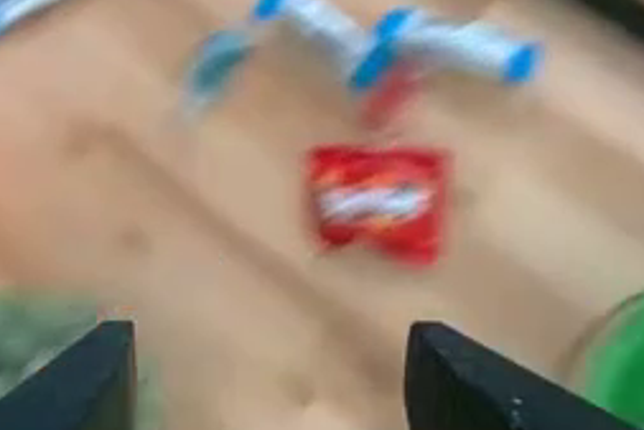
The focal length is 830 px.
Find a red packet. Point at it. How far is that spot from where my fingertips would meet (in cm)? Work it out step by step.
Where the fingertips would meet: at (295, 370), depth ~ 10.9 cm
Red packet: at (375, 184), depth ~ 48.1 cm
Ahead = object depth - fingertip depth = 48.1 - 10.9 = 37.2 cm
Right of the fingertips ~ 8.2 cm
Down from the fingertips ~ -4.4 cm
Distance = sqrt(ahead**2 + right**2 + down**2) = sqrt(37.2**2 + 8.2**2 + (-4.4)**2) = 38.3 cm
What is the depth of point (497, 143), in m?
0.483
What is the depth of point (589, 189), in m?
0.463
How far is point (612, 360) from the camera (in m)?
0.322
